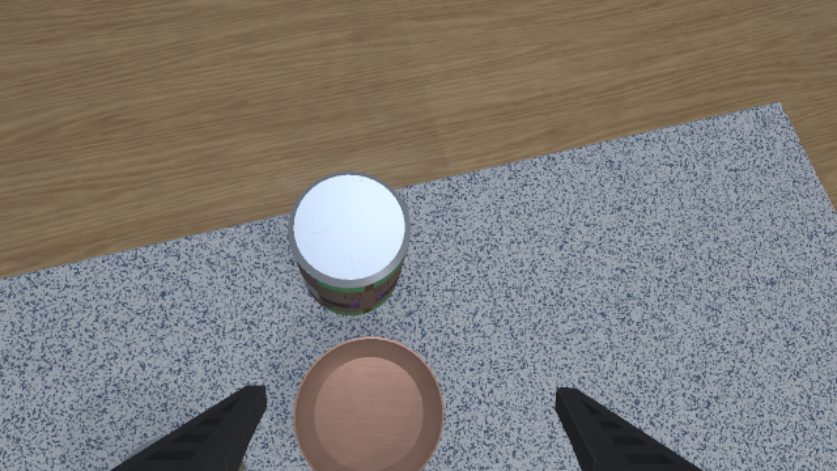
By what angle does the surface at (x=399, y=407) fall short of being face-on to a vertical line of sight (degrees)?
0
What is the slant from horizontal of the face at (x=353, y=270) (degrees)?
0
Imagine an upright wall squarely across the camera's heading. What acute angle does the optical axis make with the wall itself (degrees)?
18
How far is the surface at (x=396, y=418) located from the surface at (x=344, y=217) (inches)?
6.3
